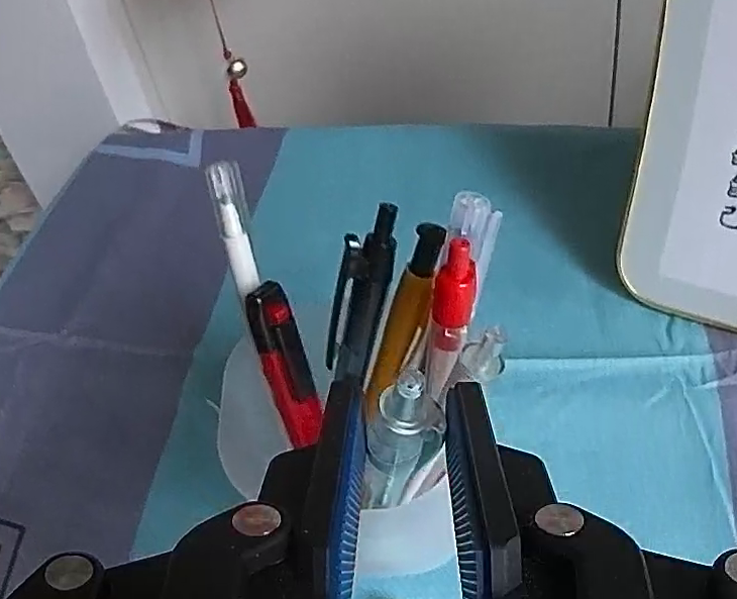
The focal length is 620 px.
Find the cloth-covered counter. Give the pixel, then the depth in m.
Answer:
[87, 360], 0.318 m

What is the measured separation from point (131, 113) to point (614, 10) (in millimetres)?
546

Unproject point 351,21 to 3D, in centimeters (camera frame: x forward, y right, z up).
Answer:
(56.4, -1.9, 26.9)

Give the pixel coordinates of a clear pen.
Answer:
[400, 432]

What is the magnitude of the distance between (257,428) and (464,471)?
100 millimetres

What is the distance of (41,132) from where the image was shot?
70.9 centimetres

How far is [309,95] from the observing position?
0.64 metres

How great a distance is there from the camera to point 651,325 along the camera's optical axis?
10.82 inches

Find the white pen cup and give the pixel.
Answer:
(400,516)

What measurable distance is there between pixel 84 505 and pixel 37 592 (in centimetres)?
22.7

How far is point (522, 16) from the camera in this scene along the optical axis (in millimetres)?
520

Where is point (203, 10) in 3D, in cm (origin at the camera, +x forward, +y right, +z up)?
(59.0, -17.8, 30.0)

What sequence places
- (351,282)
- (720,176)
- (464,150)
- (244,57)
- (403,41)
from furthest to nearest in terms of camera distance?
(244,57) > (403,41) > (464,150) > (720,176) > (351,282)

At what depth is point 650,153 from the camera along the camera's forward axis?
251mm

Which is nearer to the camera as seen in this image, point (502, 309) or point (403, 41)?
point (502, 309)

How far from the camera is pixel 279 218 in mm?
366

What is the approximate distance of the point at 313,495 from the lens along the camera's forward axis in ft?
0.29

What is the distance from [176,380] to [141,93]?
1.688 ft

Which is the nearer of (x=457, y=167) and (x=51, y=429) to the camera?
(x=51, y=429)

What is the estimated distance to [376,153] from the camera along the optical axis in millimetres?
393
